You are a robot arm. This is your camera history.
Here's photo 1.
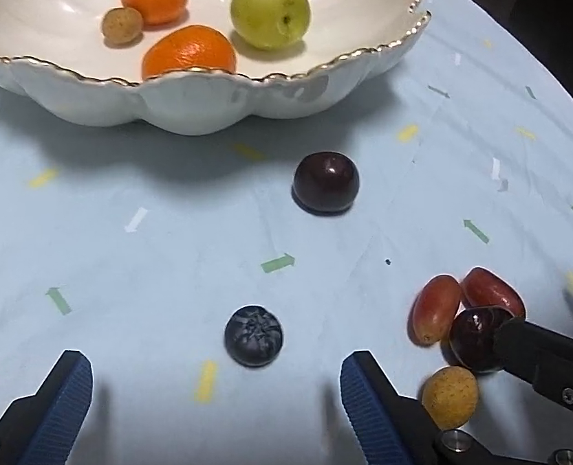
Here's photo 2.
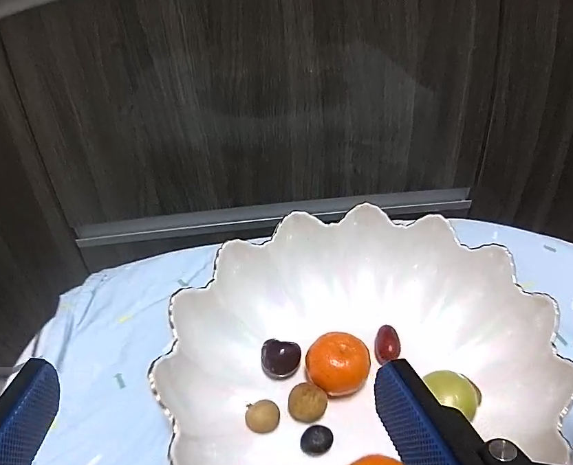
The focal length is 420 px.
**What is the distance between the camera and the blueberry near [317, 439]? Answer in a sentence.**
I'd say 0.251 meters.

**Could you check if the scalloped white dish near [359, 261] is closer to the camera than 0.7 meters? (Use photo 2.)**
yep

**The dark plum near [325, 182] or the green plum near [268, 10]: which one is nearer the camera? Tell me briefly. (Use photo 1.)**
The dark plum.

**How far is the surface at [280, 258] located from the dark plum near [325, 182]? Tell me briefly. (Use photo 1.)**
Roughly 0.037 meters.

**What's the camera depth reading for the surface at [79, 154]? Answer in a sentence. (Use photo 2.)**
I'd say 0.470 meters.

